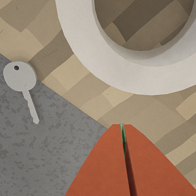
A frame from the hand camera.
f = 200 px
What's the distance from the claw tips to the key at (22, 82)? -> roughly 108 mm
